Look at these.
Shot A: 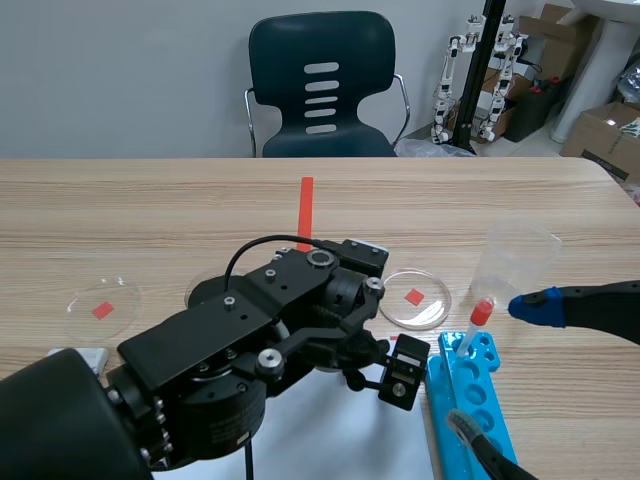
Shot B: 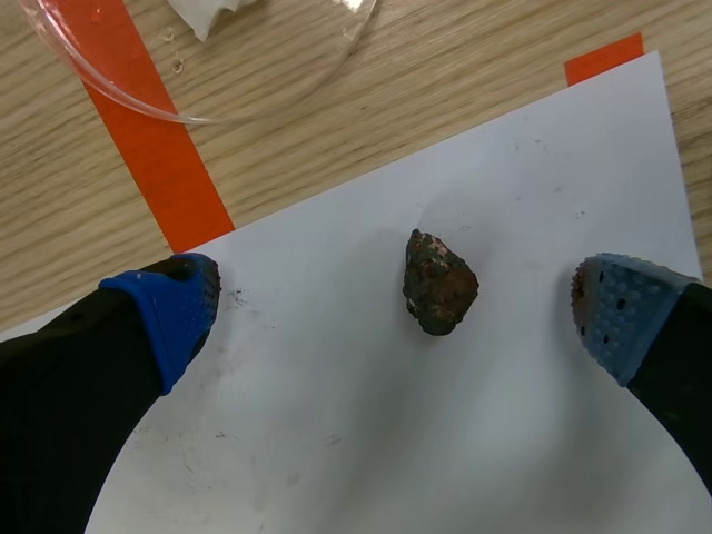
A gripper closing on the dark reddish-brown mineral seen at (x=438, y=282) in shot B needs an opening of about 2.0 cm.
